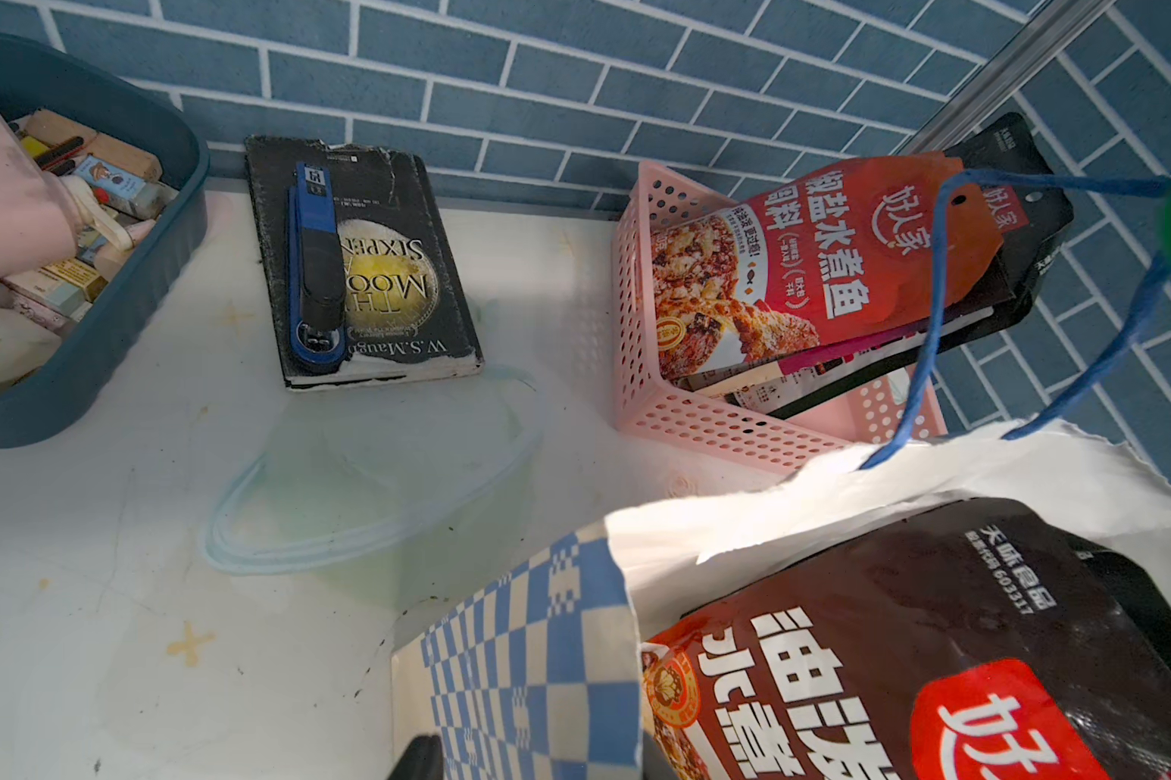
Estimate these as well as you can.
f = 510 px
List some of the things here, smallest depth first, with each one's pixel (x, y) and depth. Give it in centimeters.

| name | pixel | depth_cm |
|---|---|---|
| black seasoning packet | [1012, 283] | 33.8 |
| black seasoning packet | [408, 318] | 40.3 |
| orange seasoning packet | [837, 253] | 40.7 |
| pink plastic basket | [648, 407] | 42.5 |

